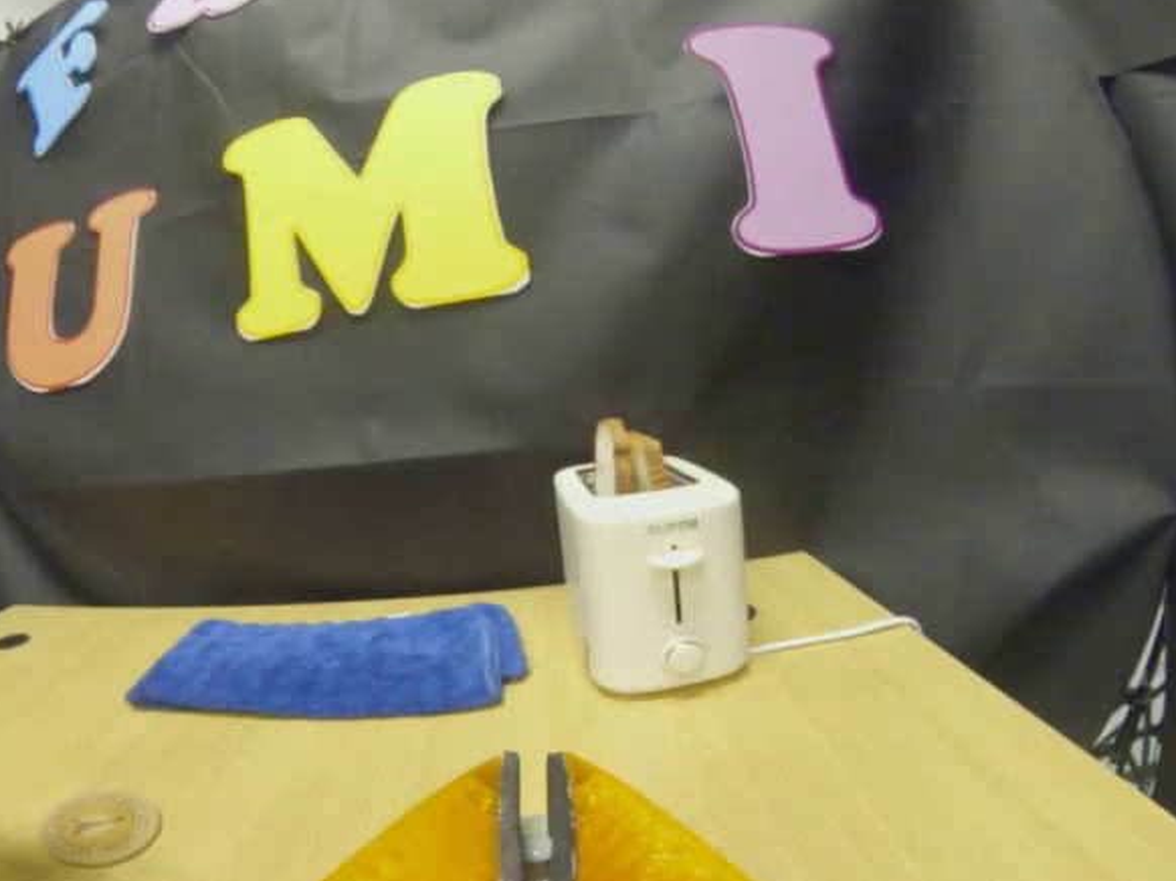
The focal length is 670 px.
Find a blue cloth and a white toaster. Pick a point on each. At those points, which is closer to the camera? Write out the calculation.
Blue cloth: pixel (429, 663), depth ≈ 55.7 cm
White toaster: pixel (655, 556), depth ≈ 43.6 cm
Comparison: 43.6 < 55.7
Closer: white toaster
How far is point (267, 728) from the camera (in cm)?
49.1
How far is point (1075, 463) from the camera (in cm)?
51.2
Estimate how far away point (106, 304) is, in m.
0.74
